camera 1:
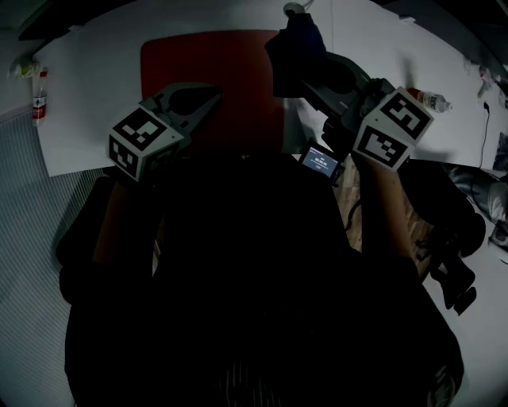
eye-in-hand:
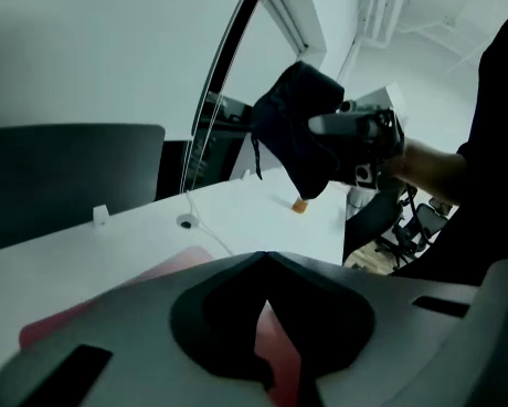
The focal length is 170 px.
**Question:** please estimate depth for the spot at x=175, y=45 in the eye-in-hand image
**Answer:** It's 35.2 cm away.

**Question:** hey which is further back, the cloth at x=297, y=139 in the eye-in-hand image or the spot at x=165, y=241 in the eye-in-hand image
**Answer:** It would be the spot at x=165, y=241 in the eye-in-hand image.

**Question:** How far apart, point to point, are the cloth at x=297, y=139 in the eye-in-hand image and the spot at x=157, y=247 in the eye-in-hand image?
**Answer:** approx 38.8 cm

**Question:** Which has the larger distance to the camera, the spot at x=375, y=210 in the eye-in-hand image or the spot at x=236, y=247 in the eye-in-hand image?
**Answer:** The spot at x=375, y=210 in the eye-in-hand image is deeper.

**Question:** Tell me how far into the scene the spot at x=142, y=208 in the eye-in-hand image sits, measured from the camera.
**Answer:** Depth: 43.9 cm.

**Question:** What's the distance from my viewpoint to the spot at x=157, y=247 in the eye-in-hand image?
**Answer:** Maybe 37.4 cm.

